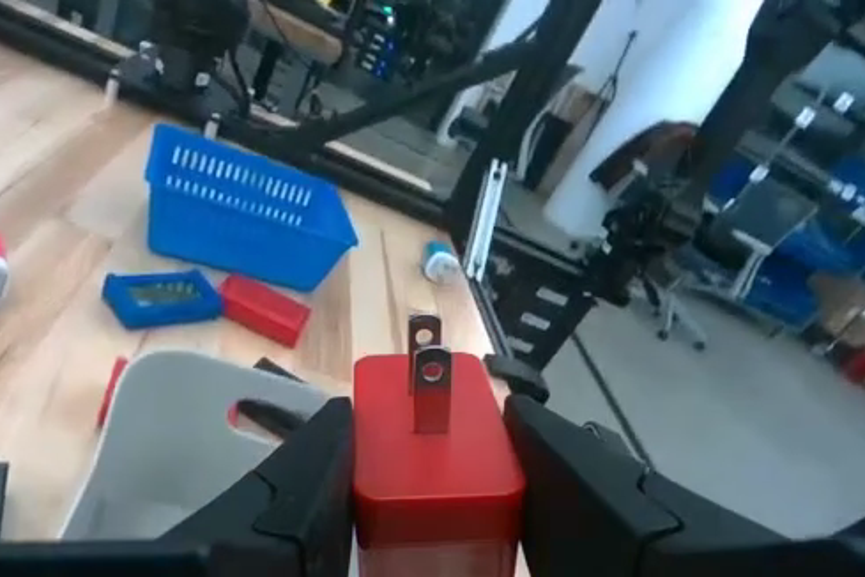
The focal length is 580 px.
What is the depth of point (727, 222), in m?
3.579
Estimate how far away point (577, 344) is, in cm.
300.3
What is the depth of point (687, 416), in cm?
286.5
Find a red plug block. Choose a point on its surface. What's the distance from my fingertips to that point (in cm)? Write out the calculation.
Where the fingertips would meet: pixel (436, 424), depth ~ 11.0 cm
Red plug block: pixel (260, 308), depth ~ 38.2 cm
Forward = object depth - fingertip depth = 38.2 - 11.0 = 27.2 cm
Right of the fingertips ~ -9.2 cm
Down from the fingertips ~ -2.9 cm
Distance = sqrt(forward**2 + right**2 + down**2) = sqrt(27.2**2 + (-9.2)**2 + (-2.9)**2) = 28.9 cm
